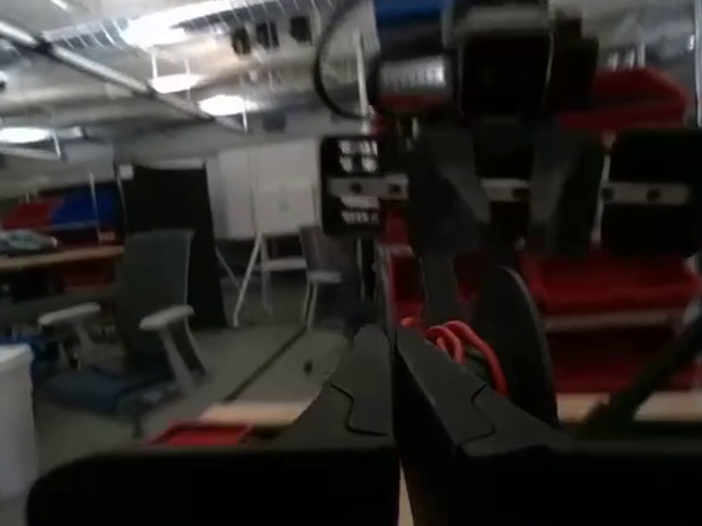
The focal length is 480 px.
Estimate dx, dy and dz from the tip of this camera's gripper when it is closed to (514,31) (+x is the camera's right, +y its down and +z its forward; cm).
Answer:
(6.6, -13.1, 11.5)

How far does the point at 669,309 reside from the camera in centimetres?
167.0

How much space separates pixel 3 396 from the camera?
78.13 inches

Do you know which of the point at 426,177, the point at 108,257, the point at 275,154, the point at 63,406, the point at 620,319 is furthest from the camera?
the point at 275,154

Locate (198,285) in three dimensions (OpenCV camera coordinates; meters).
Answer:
(-1.347, 0.200, 4.184)

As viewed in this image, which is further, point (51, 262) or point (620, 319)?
point (51, 262)

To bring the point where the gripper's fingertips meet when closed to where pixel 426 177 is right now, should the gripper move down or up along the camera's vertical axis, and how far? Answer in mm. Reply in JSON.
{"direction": "up", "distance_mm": 60}

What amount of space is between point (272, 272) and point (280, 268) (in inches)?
4.84

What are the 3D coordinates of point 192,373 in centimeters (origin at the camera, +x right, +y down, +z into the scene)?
(-64.9, 45.2, 193.6)

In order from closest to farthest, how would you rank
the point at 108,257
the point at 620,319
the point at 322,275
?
the point at 620,319 < the point at 322,275 < the point at 108,257

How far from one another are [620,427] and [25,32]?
14.071 ft

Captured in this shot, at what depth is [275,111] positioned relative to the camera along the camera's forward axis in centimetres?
515.0

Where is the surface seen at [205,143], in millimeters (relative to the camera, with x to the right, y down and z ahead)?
(-1594, -1305, 5204)

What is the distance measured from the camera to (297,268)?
4.849m

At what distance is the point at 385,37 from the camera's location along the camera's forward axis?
1.757m

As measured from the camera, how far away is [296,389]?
9.437 feet

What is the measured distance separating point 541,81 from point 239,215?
469.6cm

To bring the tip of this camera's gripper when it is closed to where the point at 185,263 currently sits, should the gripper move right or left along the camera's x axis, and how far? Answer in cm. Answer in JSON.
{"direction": "left", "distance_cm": 71.2}

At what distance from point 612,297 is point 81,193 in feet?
15.534

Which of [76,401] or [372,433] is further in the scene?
[76,401]

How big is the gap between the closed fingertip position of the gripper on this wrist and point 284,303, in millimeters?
4885

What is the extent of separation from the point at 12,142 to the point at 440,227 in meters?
6.276

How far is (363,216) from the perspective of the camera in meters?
0.256

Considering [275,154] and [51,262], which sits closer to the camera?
[51,262]

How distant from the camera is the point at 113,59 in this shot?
410.7 centimetres

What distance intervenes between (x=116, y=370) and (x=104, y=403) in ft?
0.909

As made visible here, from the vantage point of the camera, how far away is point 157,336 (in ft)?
6.147
